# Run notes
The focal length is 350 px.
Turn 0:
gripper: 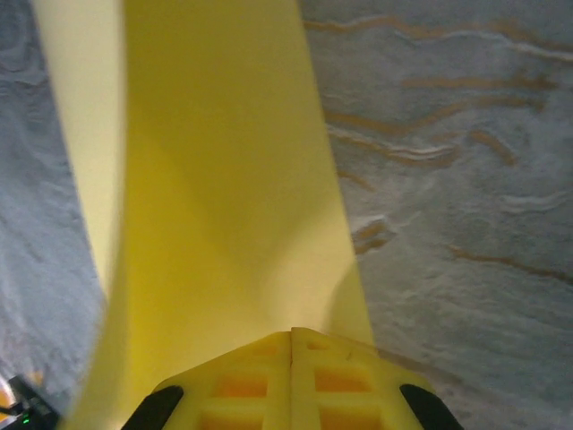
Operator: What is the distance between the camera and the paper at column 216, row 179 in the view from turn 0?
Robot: Roughly 0.097 m
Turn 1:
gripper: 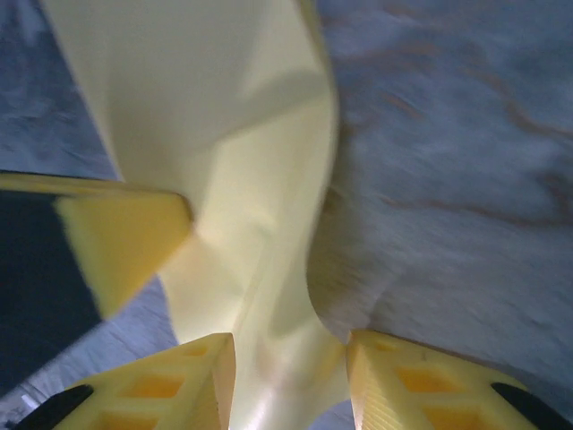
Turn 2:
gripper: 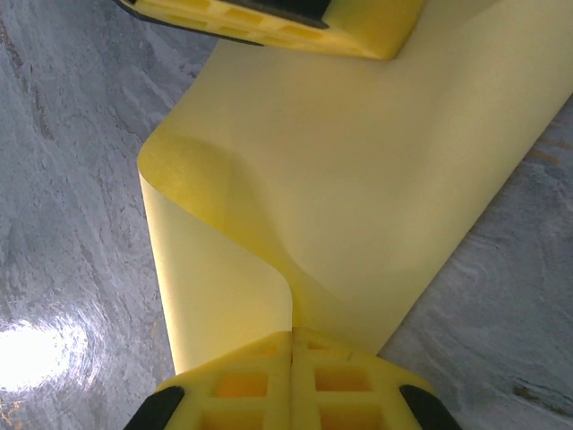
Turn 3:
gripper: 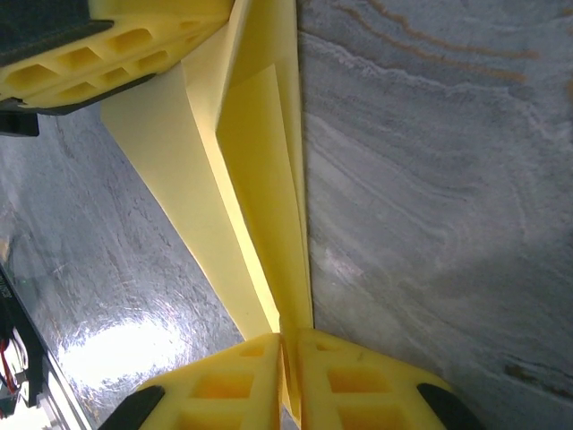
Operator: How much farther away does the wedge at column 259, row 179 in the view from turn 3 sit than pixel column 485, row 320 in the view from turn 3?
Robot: Roughly 0.031 m
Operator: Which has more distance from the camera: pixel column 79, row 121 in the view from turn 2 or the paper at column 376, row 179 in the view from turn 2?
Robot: Pixel column 79, row 121 in the view from turn 2
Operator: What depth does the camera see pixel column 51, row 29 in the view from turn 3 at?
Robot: Roughly 0.068 m
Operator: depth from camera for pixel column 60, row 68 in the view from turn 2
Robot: Roughly 0.171 m
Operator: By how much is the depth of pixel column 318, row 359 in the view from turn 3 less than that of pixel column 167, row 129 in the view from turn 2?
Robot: 0.053 m
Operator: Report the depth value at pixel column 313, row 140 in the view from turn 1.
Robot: Roughly 0.082 m
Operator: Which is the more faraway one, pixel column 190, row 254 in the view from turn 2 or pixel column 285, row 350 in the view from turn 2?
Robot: Pixel column 190, row 254 in the view from turn 2
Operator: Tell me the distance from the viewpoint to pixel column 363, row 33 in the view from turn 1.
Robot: Roughly 0.068 m
